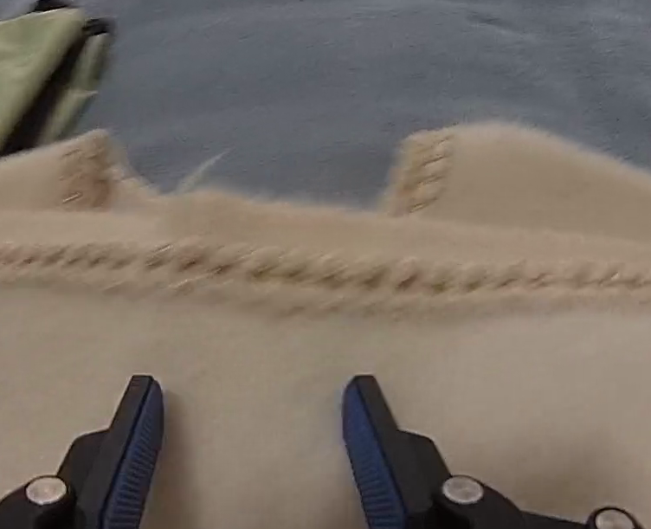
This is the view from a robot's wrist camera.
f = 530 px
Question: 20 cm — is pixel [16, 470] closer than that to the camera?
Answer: Yes

